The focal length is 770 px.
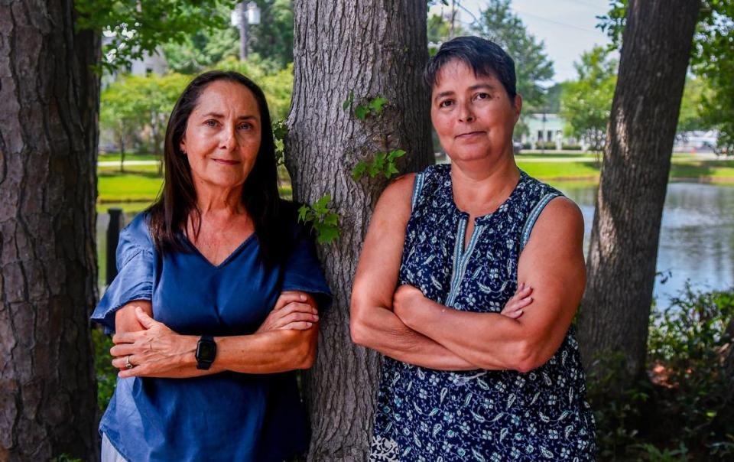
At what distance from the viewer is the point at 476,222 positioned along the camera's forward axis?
239cm

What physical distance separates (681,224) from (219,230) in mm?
19792

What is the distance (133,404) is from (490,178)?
137 centimetres

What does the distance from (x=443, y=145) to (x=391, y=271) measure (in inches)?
17.0

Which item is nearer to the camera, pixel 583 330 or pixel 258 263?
pixel 258 263

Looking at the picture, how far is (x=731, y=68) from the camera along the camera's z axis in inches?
352

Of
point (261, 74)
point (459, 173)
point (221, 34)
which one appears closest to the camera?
point (459, 173)

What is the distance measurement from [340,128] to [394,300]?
72cm

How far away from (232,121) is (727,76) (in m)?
8.17

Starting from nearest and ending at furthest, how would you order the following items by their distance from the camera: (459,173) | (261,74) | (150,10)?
(459,173) < (150,10) < (261,74)

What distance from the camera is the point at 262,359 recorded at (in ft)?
8.00

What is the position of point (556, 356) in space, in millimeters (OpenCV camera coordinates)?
(580, 386, 2371)

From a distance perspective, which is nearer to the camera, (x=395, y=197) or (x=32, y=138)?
(x=395, y=197)

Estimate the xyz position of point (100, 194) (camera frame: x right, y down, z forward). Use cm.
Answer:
(-875, -119, 2541)

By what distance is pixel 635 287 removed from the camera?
5.44 metres

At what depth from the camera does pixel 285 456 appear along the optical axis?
268 centimetres

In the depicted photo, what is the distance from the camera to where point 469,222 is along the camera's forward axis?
242 centimetres

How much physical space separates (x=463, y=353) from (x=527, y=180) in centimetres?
58

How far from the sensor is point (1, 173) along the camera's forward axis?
3.36 m

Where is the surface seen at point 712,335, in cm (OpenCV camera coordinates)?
(258, 78, 576)

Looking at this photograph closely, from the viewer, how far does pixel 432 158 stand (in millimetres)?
3115

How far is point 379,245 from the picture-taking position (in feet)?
8.11
